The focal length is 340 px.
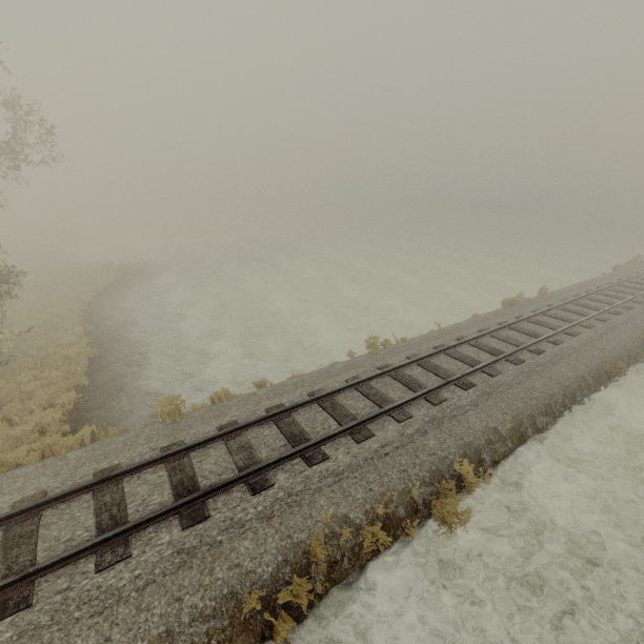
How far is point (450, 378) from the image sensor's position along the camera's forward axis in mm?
10702

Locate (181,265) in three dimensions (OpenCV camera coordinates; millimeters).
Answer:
(-12195, -4875, 29147)

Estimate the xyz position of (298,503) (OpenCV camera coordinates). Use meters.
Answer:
(-0.50, 3.81, 7.00)

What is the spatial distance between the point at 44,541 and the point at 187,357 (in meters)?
8.61

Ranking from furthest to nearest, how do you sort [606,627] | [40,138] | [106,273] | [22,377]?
[106,273]
[40,138]
[22,377]
[606,627]

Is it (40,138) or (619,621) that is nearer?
(619,621)

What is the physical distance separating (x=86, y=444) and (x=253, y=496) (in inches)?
205

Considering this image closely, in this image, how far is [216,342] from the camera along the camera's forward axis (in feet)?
51.6

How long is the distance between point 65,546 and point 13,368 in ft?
33.6

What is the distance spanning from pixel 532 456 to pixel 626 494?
6.84 ft

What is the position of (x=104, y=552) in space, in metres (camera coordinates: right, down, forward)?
(-3.86, 4.09, 5.87)

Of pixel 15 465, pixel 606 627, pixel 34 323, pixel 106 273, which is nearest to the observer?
pixel 606 627

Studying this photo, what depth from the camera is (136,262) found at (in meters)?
30.3

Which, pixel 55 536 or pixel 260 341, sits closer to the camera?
pixel 55 536

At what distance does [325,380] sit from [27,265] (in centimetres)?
2868

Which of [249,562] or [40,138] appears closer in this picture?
[249,562]

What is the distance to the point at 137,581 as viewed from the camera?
557 centimetres

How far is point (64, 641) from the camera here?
16.0 ft

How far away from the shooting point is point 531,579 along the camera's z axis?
6529 mm

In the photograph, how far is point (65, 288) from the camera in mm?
21031
